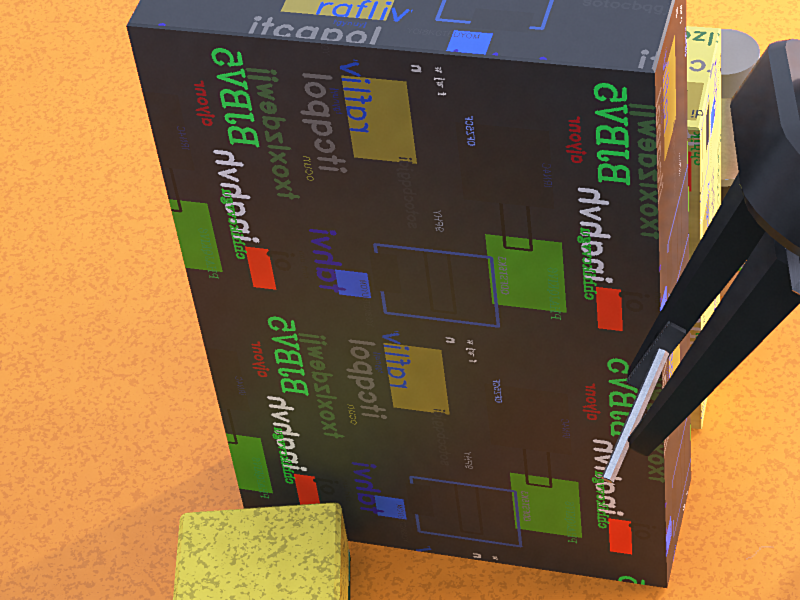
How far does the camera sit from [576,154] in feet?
2.351

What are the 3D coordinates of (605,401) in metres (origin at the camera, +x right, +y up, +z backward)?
(0.075, -0.037, -0.802)

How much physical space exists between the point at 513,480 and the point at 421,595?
0.071m

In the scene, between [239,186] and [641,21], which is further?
[239,186]

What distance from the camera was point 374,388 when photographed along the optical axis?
83.1cm

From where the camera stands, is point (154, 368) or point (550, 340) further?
point (154, 368)

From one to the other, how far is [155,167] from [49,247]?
2.77 inches

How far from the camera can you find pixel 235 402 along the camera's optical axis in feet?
2.821

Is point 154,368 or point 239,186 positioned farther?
point 154,368

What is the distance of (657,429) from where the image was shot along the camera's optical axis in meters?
0.701

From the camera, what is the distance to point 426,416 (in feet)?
2.740

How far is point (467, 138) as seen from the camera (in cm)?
72.4

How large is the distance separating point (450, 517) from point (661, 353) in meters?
0.173

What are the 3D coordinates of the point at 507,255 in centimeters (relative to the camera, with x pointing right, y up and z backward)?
(3.7, 1.5, -76.0)

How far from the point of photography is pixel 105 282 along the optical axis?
103.1 cm

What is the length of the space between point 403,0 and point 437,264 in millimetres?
101

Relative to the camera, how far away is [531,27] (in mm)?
704
